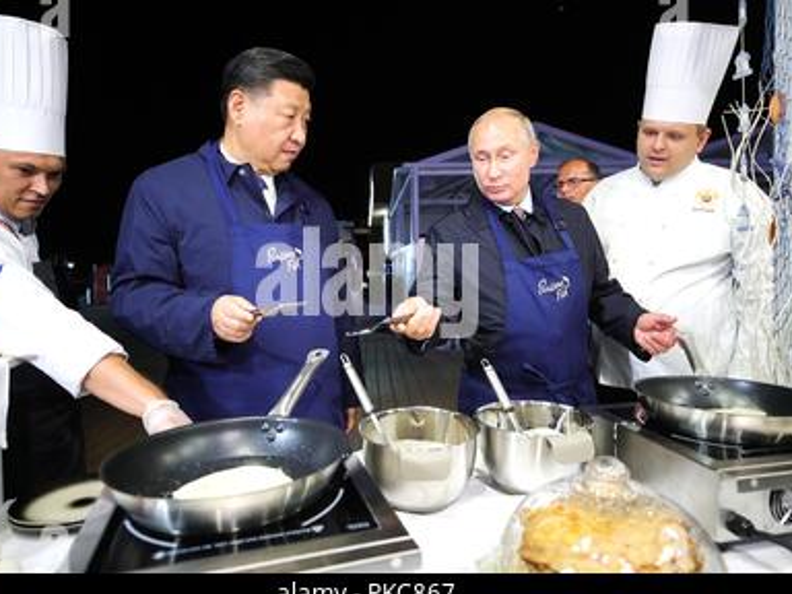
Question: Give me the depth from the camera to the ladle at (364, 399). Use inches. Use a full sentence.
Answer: The ladle at (364, 399) is at a depth of 42.4 inches.

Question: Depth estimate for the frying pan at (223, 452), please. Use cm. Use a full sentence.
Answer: The estimated depth of the frying pan at (223, 452) from the camera is 101.0 centimeters.

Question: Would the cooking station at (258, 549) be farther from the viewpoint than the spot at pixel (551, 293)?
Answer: no

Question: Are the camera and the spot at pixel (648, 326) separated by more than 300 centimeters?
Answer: no

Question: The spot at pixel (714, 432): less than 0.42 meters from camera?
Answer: no

